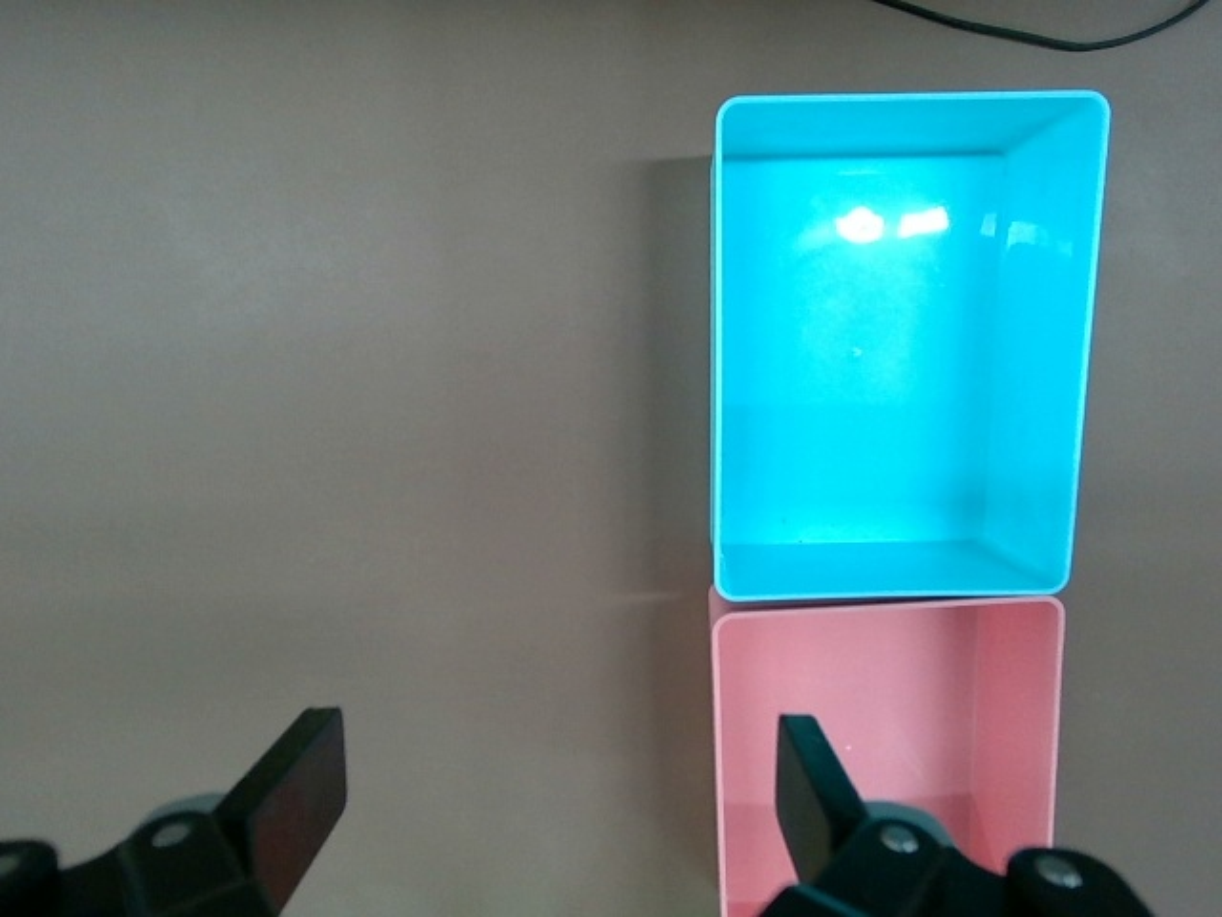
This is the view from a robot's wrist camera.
direct distance the blue bin seen at (905, 239)–the pink bin seen at (936, 696): 15 inches.
the blue bin seen at (905, 239) measured width: 10 inches.
the blue bin seen at (905, 239) z distance from camera: 22 inches.
distance from camera to the pink bin seen at (936, 696): 24 inches.
